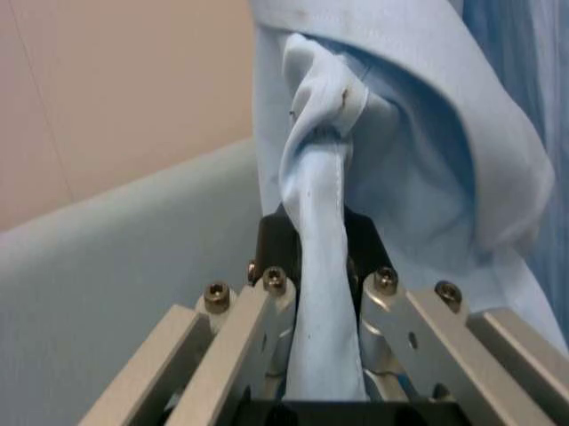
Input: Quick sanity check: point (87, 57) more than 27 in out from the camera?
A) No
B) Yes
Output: A)
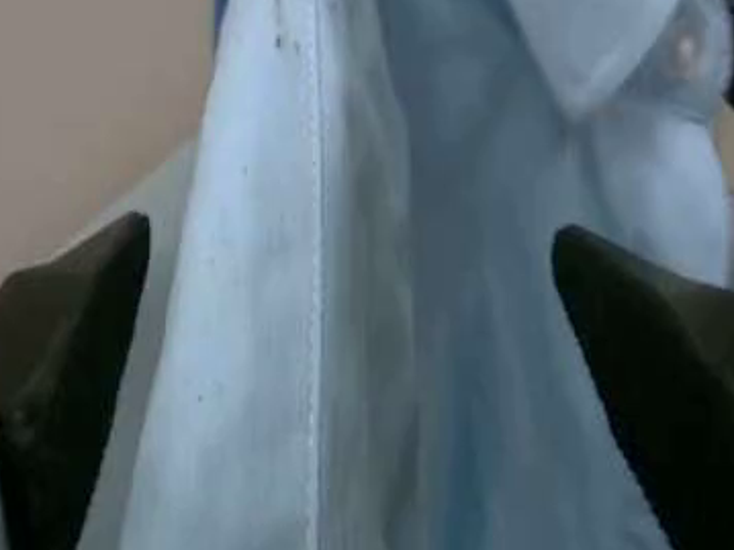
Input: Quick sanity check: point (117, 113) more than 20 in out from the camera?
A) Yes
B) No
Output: A)
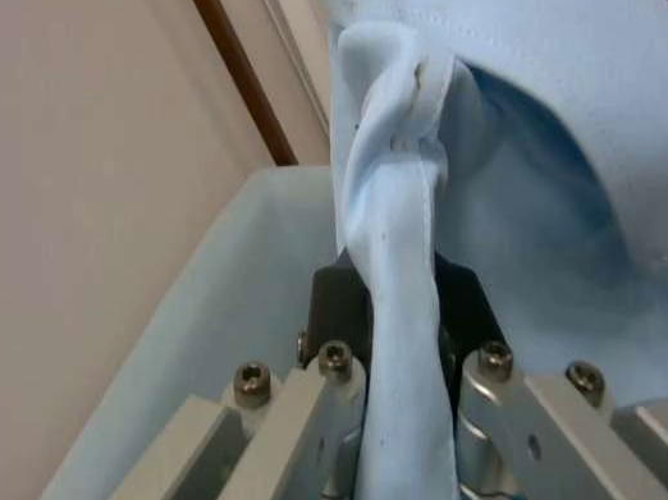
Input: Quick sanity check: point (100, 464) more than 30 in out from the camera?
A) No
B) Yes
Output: A)
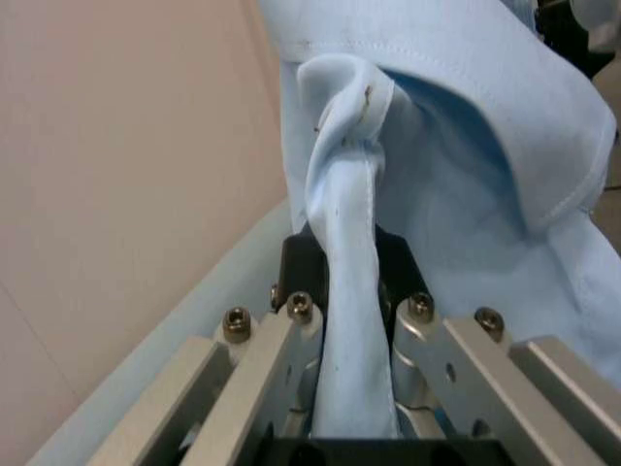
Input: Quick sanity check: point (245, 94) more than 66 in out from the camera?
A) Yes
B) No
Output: B)
